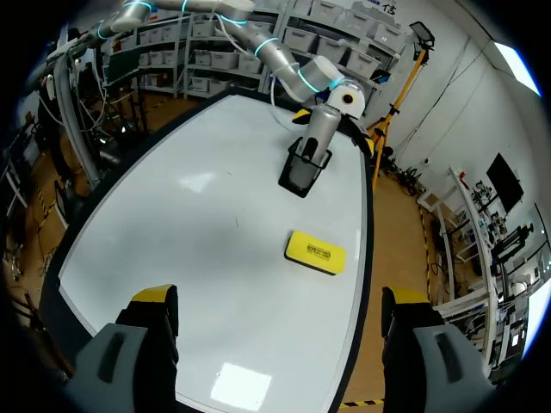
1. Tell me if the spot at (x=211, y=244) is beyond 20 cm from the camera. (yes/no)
Yes.
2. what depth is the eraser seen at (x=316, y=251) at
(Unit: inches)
12.1 in.
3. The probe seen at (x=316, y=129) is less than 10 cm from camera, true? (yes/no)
No.
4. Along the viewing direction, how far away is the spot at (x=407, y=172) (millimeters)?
2263 mm.
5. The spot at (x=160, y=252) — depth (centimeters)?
25.7 cm.
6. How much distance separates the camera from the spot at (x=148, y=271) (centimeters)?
23.2 cm.
